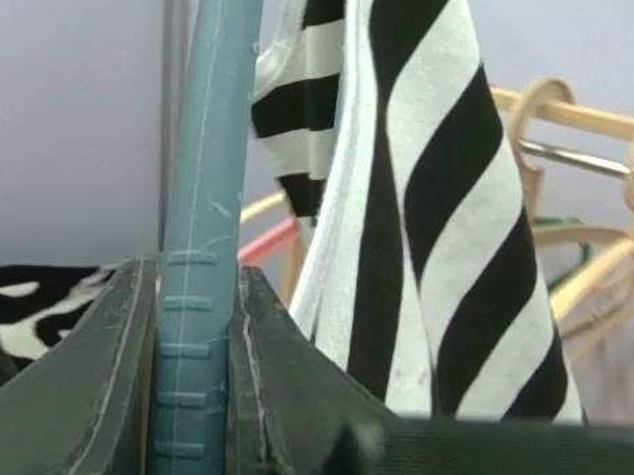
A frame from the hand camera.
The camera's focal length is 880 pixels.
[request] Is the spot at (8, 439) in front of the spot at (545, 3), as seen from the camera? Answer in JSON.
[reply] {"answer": true}
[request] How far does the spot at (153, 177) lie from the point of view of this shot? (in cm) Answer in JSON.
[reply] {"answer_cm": 121.5}
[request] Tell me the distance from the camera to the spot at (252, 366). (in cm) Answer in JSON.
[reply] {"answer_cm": 9.7}
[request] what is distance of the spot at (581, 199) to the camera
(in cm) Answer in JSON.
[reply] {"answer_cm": 87.6}
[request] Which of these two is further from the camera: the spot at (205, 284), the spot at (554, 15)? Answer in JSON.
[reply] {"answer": "spot at (554, 15)"}
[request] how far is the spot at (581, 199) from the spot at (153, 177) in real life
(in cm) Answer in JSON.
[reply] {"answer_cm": 58.9}
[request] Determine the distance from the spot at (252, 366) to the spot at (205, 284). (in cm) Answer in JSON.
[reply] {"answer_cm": 2.2}
